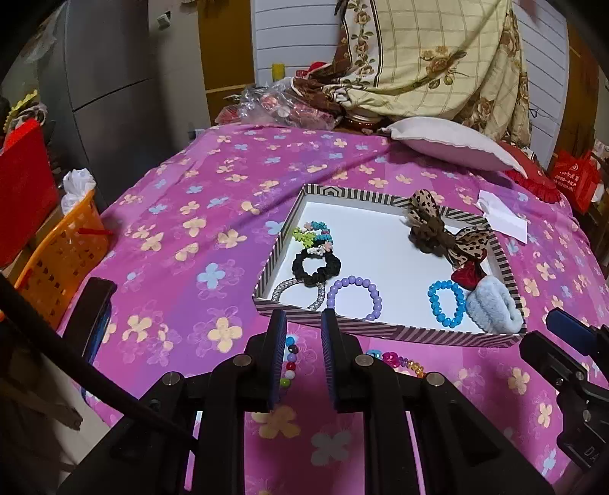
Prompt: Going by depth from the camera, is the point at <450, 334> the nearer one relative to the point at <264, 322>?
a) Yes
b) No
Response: a

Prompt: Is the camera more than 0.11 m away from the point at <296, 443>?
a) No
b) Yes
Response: b

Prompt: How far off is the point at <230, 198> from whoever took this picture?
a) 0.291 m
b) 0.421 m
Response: b

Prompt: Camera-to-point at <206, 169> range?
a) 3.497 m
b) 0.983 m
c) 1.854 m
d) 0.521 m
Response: d

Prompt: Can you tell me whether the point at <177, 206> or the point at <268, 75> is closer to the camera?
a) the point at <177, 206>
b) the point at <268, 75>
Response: a

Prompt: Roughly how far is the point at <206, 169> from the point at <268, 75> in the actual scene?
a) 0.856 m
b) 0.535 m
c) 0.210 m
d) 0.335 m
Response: a

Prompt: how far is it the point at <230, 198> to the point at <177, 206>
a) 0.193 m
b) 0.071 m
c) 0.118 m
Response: c

